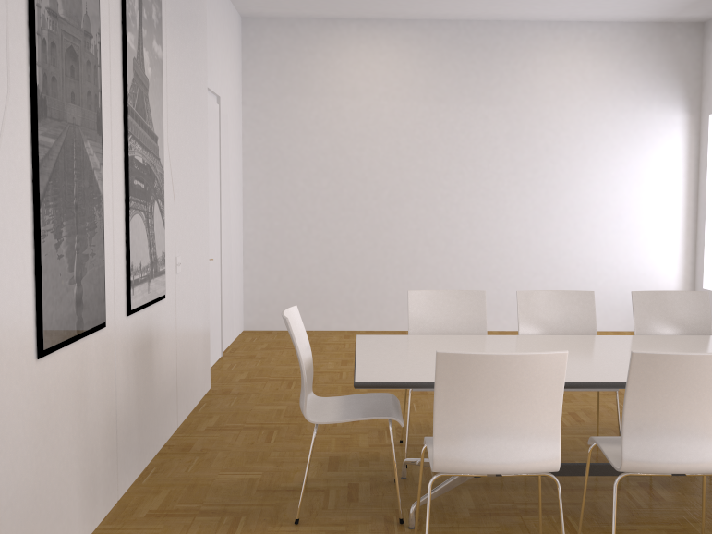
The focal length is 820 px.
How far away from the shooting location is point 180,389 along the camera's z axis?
5.38 metres

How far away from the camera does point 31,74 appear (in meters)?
2.93

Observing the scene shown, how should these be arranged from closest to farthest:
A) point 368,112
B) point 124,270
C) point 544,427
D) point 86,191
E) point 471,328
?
point 544,427 < point 86,191 < point 124,270 < point 471,328 < point 368,112

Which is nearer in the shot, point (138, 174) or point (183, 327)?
point (138, 174)

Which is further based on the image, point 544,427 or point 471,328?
point 471,328

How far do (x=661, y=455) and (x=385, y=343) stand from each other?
1.64 m

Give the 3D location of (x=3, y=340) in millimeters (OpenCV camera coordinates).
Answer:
(-1159, 241, 2730)

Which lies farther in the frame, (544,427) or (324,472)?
(324,472)

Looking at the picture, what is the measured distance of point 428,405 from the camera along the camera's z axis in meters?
5.90

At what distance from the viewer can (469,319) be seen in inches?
193

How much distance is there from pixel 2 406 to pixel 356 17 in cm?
717

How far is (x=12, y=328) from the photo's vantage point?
9.19ft

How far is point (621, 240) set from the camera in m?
9.28

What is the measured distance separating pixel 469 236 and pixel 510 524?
5822 millimetres

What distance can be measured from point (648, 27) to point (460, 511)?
7.07 metres

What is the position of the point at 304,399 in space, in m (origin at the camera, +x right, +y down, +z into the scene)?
(-0.23, 0.60, 3.70)

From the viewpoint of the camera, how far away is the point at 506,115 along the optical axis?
9.18 m

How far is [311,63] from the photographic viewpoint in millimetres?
9154

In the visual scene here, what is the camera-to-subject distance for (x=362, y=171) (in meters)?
9.24

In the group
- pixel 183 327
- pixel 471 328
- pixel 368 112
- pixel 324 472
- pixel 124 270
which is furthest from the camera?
pixel 368 112

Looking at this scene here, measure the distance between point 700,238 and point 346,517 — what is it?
684cm

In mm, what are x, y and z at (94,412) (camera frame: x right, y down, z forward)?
(-1154, 643, 3658)

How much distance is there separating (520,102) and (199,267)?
473 centimetres
